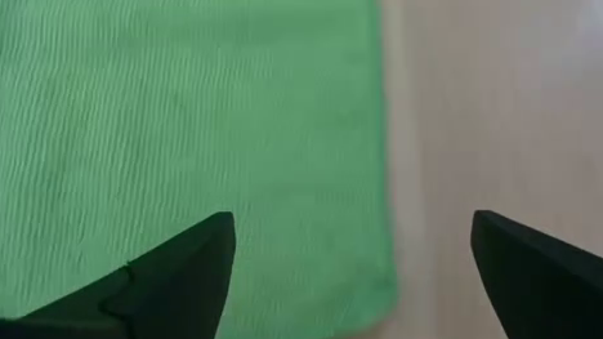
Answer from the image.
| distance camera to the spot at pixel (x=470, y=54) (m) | 0.180 |
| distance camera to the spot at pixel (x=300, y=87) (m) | 0.170 |
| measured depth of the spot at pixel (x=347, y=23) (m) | 0.179 |
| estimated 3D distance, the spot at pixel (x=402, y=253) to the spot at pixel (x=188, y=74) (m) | 0.109 |
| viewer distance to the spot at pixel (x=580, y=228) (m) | 0.163 |
